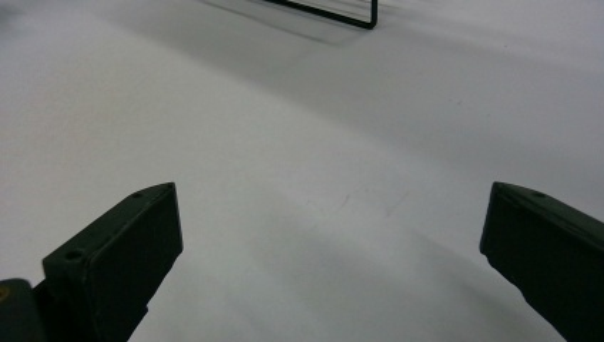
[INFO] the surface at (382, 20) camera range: 21.8cm
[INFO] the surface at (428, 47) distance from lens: 19.2cm
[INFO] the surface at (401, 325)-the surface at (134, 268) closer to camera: the surface at (134, 268)
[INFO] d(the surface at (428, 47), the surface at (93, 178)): 21.1cm
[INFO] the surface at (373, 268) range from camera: 11.8cm
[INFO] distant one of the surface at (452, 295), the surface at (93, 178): the surface at (93, 178)
